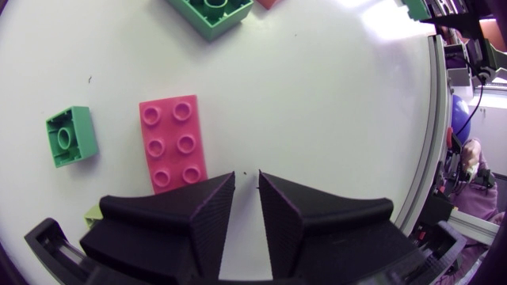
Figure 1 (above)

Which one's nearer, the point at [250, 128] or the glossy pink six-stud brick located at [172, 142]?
glossy pink six-stud brick located at [172, 142]

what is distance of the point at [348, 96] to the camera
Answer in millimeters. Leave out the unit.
130

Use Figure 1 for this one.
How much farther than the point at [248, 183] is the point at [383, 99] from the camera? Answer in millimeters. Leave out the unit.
28

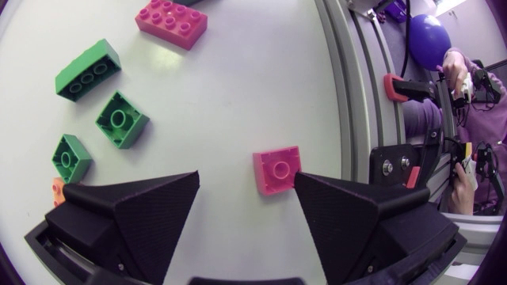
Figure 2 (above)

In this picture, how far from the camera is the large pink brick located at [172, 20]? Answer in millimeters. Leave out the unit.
124

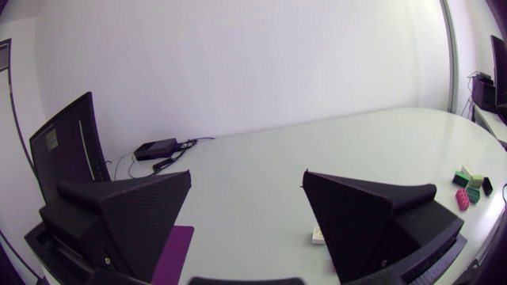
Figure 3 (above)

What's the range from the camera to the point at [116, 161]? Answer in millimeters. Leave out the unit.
914

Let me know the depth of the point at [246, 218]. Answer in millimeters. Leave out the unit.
404

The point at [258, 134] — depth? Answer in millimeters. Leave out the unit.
849

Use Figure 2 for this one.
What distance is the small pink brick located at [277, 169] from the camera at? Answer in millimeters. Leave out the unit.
129

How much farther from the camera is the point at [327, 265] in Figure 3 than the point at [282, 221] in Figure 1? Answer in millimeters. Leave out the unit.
173

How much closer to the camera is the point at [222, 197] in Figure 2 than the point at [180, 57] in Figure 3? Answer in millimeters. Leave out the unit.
639

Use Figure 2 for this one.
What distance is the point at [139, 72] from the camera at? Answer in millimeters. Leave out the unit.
133

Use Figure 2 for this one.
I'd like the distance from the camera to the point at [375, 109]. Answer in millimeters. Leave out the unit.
133

